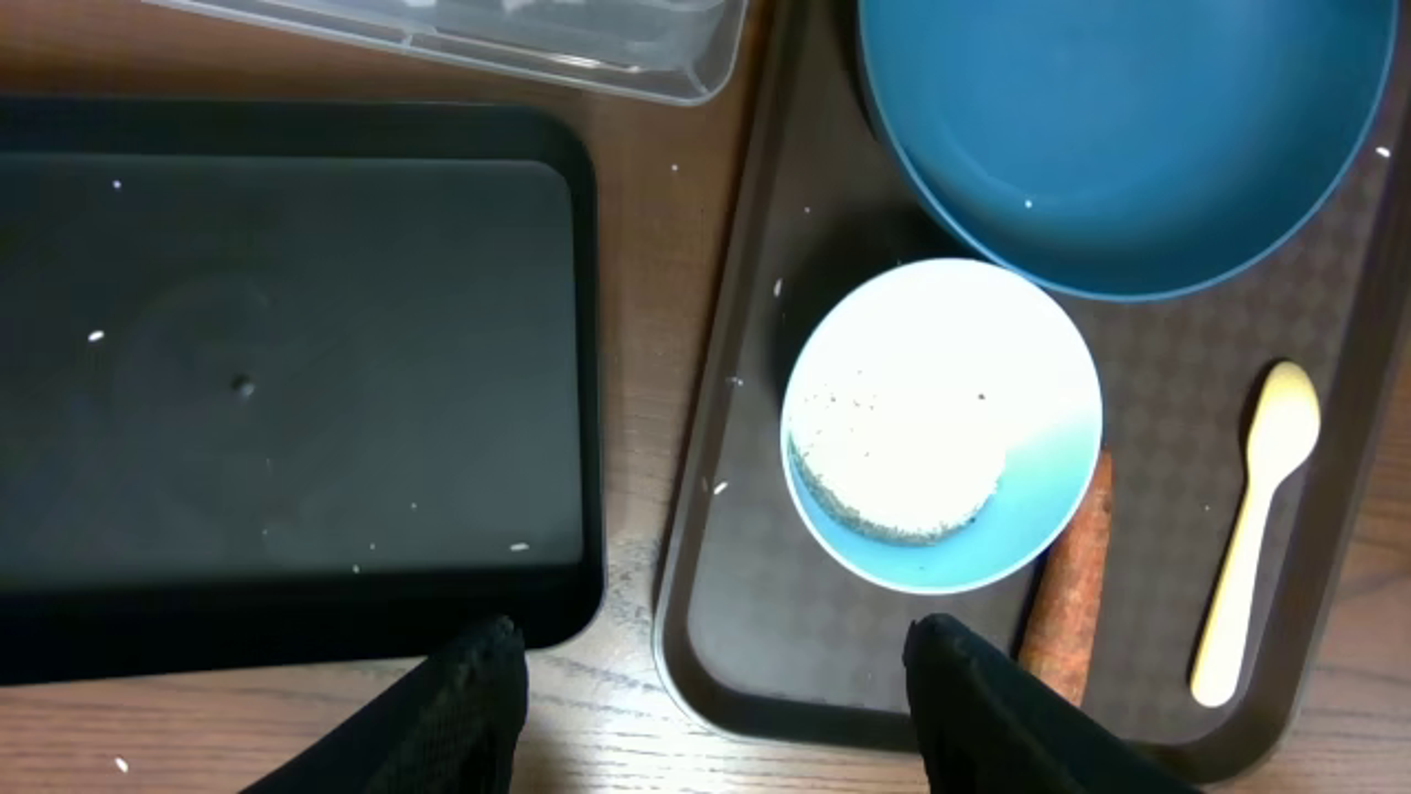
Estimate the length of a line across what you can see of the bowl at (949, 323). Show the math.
Actual size ≈ 12.0 cm
Edge pixels: (941, 261), (941, 592)
Size in the image = 592 - 261 = 331 px
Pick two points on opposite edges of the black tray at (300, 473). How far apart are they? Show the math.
Actual size ≈ 20.6 cm
Edge pixels: (302, 104), (302, 660)
Size in the image = 660 - 104 = 556 px
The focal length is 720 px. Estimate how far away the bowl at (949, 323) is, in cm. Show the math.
Depth = focal length · actual size / size in the image = 720 · 12.0 / 331 = 26.1 cm
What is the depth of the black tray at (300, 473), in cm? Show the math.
Depth = focal length · actual size / size in the image = 720 · 20.6 / 556 = 26.7 cm
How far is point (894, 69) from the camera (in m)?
0.27
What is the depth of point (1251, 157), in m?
0.28
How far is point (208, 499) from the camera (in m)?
0.27
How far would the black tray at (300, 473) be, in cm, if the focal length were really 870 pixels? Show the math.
Depth = focal length · actual size / size in the image = 870 · 20.6 / 556 = 32.2 cm
